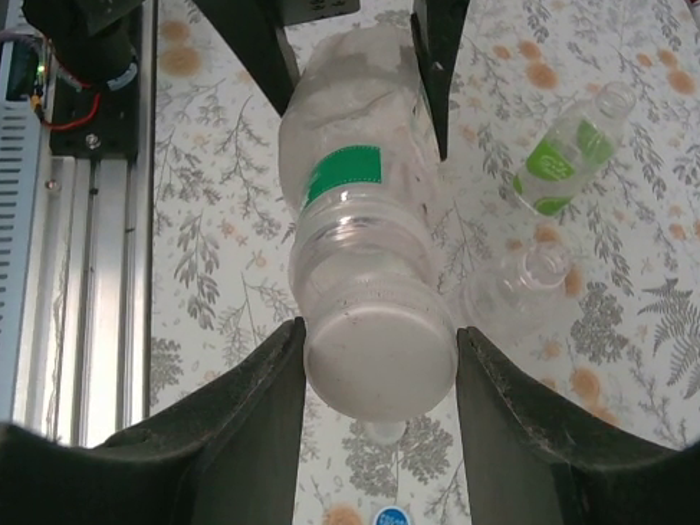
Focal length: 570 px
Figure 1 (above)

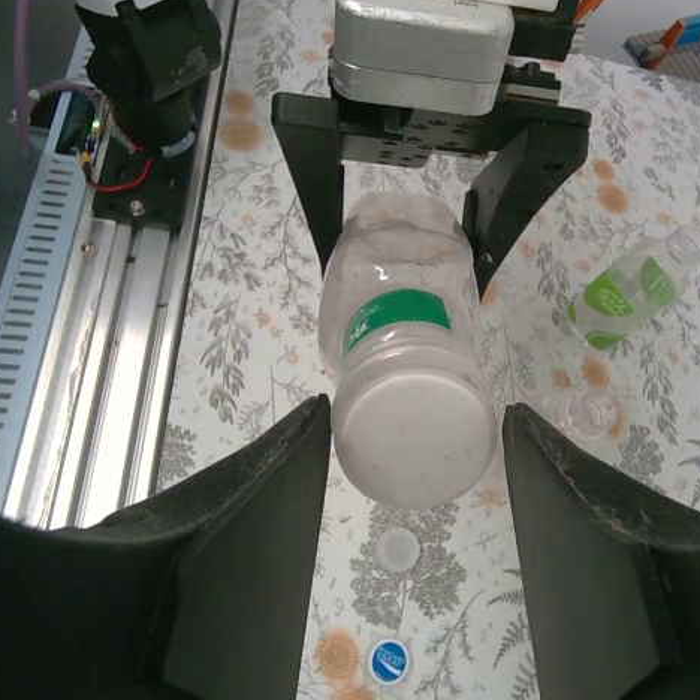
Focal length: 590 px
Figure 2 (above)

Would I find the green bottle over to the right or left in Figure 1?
Right
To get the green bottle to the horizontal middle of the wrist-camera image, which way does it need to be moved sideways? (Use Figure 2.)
Left
